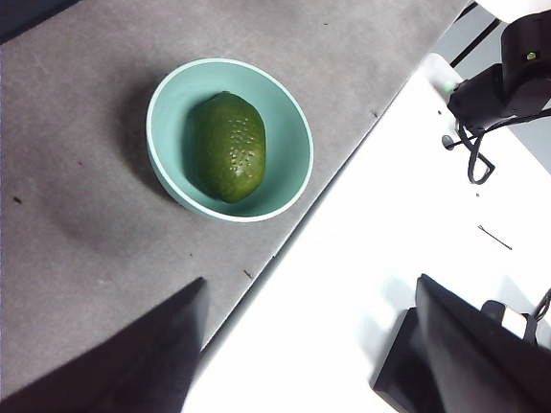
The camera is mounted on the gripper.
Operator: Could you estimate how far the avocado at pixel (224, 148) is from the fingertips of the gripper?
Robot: 0.192 m
